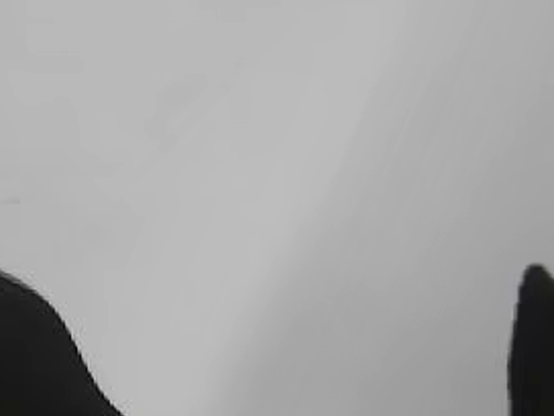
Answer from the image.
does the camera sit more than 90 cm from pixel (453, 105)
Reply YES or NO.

NO

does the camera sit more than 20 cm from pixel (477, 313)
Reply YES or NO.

YES

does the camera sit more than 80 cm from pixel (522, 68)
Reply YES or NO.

NO

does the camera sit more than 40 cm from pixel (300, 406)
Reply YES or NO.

NO

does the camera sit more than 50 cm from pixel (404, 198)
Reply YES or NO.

NO

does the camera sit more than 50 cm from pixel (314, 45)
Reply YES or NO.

NO

